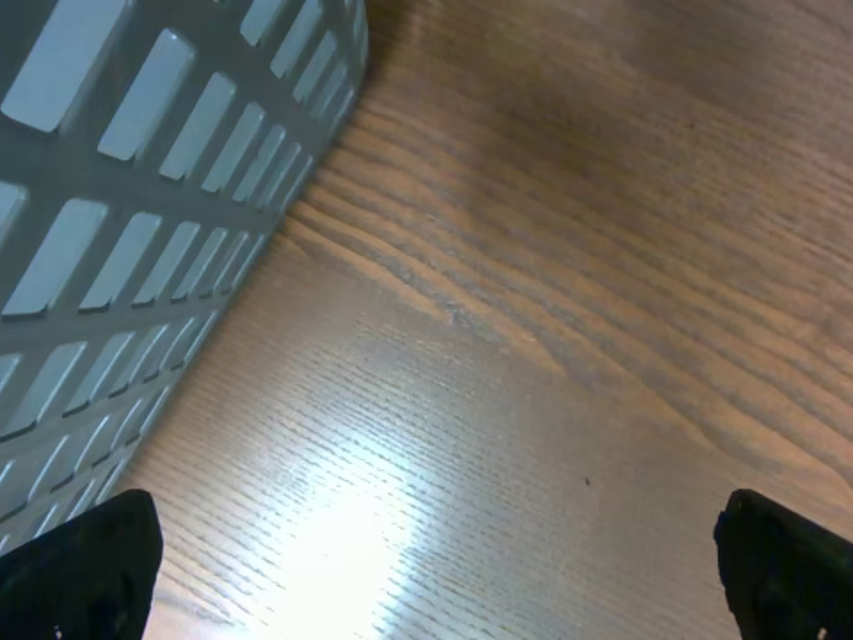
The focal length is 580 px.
claw alignment to the grey basket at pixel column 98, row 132 (centimeters): left 6.0, up 5.7
depth of the grey basket (centimeters): 10.4
